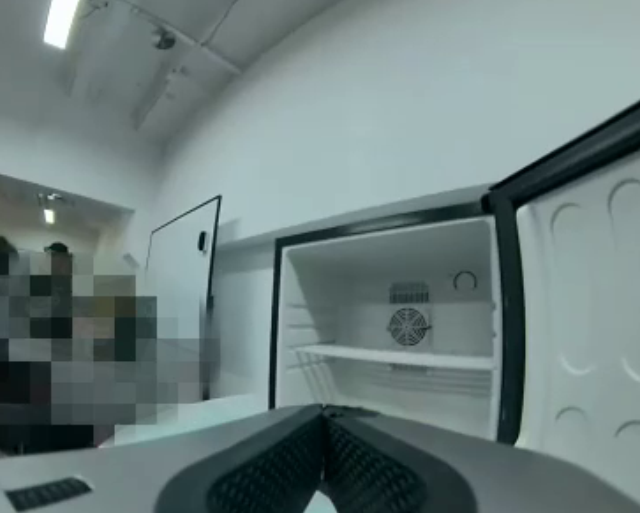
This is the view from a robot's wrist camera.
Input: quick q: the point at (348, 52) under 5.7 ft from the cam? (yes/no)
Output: Yes
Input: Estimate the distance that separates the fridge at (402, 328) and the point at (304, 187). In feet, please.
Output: 2.9 ft
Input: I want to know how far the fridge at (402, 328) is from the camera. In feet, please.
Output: 1.8 ft
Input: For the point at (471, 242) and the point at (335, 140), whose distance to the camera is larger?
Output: The point at (335, 140)
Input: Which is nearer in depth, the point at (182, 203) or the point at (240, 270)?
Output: The point at (240, 270)
